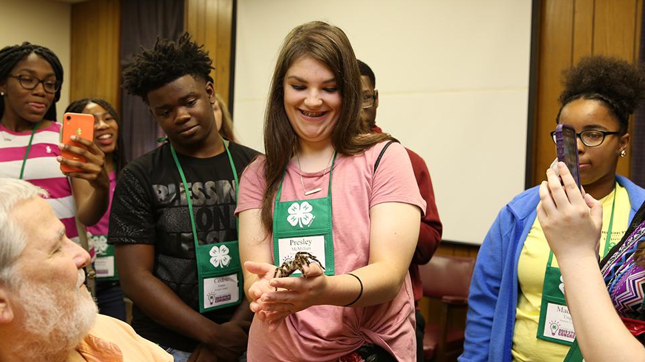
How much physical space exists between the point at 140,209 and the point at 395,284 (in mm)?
1034

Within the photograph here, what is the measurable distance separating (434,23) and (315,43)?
10.1 feet

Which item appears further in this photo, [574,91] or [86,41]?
[86,41]

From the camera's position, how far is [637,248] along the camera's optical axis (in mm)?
1203

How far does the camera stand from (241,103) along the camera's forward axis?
5.83 meters

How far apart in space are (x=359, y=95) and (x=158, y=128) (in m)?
5.03

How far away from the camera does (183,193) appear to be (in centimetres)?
212

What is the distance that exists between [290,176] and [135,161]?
2.41ft

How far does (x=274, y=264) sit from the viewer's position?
171 centimetres

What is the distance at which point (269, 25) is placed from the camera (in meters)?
5.62

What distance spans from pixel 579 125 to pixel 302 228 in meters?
1.08

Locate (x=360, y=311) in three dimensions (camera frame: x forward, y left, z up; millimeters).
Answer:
(1628, -109, -375)

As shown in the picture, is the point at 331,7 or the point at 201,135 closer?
the point at 201,135

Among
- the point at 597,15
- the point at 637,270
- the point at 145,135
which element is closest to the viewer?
the point at 637,270

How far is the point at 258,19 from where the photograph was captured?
572cm

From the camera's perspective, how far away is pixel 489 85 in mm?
4281

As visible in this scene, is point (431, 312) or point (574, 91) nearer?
point (574, 91)

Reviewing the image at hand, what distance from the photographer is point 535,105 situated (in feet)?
13.5

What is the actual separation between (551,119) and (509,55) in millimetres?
562

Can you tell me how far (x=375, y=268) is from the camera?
5.09ft

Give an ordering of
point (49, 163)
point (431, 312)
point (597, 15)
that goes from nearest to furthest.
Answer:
point (49, 163) → point (597, 15) → point (431, 312)

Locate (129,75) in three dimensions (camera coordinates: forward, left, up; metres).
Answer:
(2.23, 0.76, 0.41)

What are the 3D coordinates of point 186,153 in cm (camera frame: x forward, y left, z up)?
(224, 54, 11)
